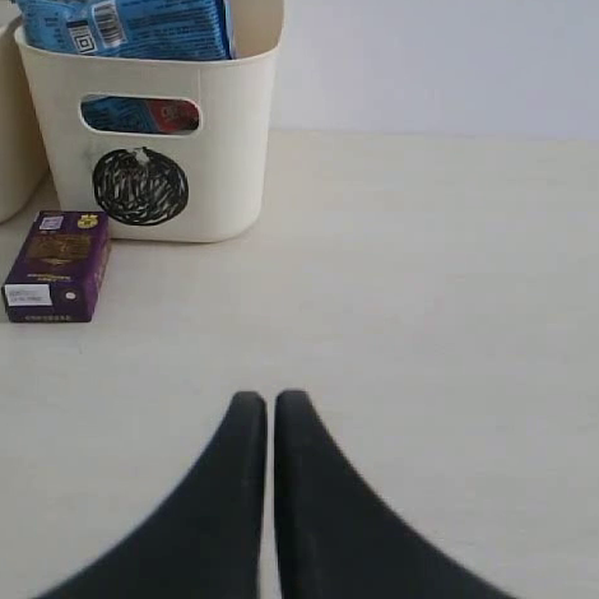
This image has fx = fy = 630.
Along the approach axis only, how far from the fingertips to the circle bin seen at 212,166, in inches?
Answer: 13 inches
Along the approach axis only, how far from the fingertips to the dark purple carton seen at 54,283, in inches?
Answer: 10 inches
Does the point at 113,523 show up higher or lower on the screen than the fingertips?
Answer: lower
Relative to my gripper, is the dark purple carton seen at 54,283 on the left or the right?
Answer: left
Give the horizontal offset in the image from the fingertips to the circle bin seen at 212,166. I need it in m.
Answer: left by 0.04 metres
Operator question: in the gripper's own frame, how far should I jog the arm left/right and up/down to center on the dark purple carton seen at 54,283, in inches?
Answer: left by 5 inches, then down by 3 inches
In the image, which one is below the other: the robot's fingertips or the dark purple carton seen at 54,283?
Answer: the robot's fingertips
